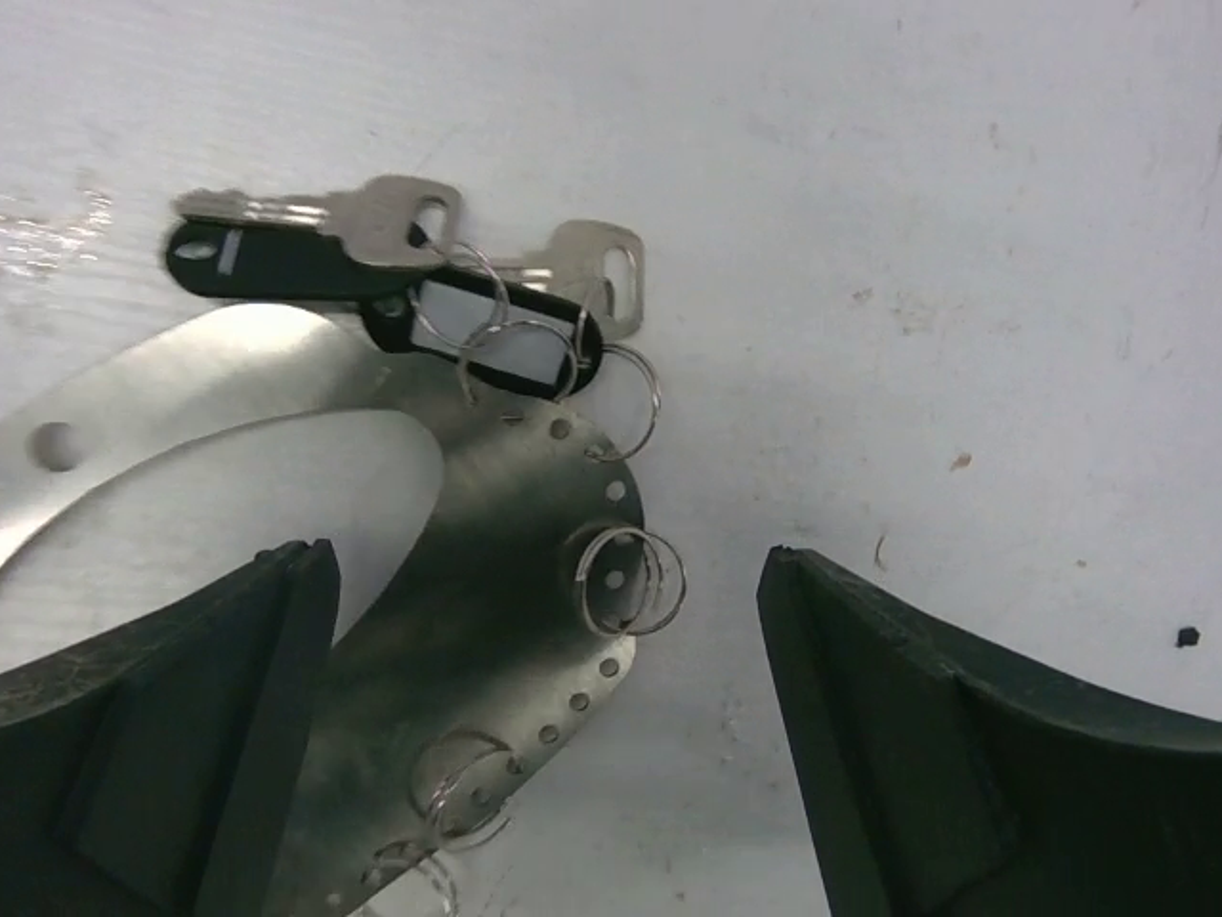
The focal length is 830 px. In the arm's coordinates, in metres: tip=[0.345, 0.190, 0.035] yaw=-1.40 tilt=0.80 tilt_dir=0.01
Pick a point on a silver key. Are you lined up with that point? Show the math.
Silver key: at (369, 214)
Going straight down, the gripper lands at: (528, 534)
Error right in the picture ≈ -0.032 m
Error up in the picture ≈ 0.064 m
Picture right, in the arm's axes = (cos(yaw), sin(yaw)) = (cos(-1.40), sin(-1.40)) = (0.170, -0.985)
Picture up, in the arm's axes = (-sin(yaw), cos(yaw)) = (0.985, 0.170)
Move = error right · picture right + error up · picture up = -0.032 · (0.170, -0.985) + 0.064 · (0.985, 0.170) = (0.058, 0.042) m
Target = tip + move = (0.345, 0.190) + (0.058, 0.042) = (0.403, 0.232) m
Length of the move = √(0.058² + 0.042²) = 0.072 m
Lined up (within 0.02 m)? 0.072 ≥ 0.02, so no
